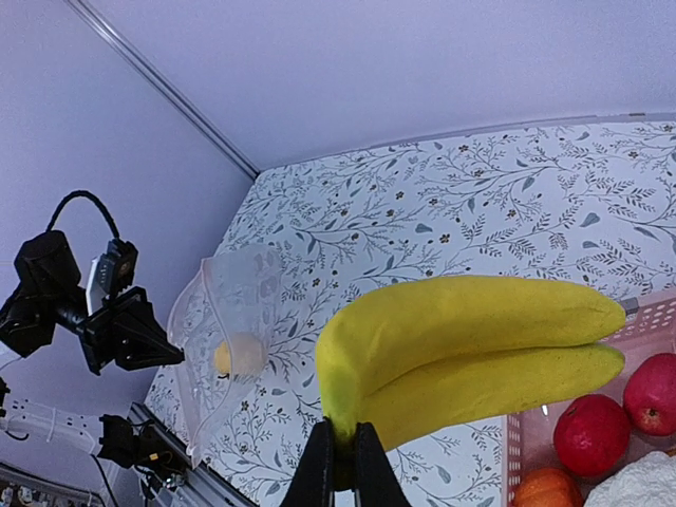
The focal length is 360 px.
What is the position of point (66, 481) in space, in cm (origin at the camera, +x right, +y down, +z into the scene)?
(-66.7, 56.0, 57.6)

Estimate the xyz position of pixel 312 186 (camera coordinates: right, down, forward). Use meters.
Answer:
(-0.061, -0.147, 0.804)

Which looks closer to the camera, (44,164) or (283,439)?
(283,439)

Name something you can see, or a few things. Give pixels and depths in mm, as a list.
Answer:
- banana (465, 354): 143 mm

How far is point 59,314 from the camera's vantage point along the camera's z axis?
1.088 feet

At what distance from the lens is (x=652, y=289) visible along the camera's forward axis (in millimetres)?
306

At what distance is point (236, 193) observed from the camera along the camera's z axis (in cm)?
101.7

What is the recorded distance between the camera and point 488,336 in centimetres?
14.0

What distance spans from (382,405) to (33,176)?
847 millimetres

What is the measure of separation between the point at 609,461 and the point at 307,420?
0.39 m

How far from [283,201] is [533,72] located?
603 mm

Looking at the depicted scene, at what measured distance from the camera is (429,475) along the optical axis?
0.35 metres

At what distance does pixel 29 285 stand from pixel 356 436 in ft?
1.34

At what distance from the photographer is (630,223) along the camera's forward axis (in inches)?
14.15

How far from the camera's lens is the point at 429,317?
0.13 m

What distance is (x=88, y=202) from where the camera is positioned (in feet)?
2.25

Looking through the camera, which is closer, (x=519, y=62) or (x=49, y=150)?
(x=519, y=62)

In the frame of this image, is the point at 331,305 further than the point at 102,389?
No
